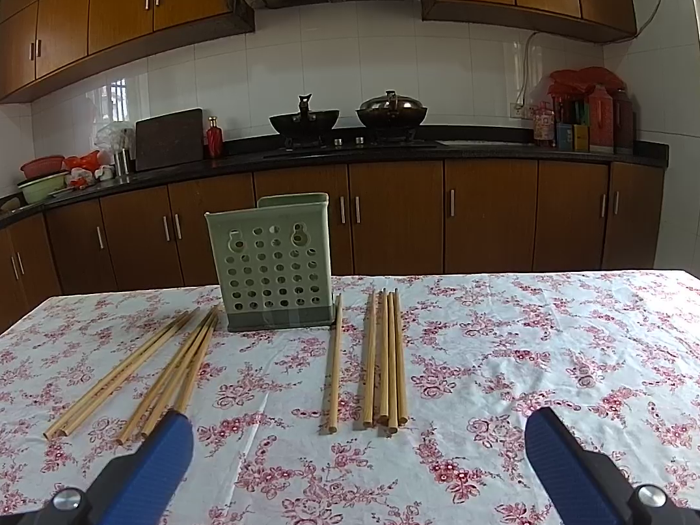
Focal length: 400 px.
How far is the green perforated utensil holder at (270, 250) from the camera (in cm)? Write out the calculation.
Actual span ≈ 12.6 cm
Opposite edges: (215, 266), (329, 258)
Apparent span = √((329 − 215)² + (266 − 258)²) = 114 px
Depth = focal length × actual span ÷ apparent span = 400 × 12.6 ÷ 114 = 44.2 cm
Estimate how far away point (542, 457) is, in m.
0.098
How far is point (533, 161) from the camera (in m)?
1.459
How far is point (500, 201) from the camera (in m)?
1.532
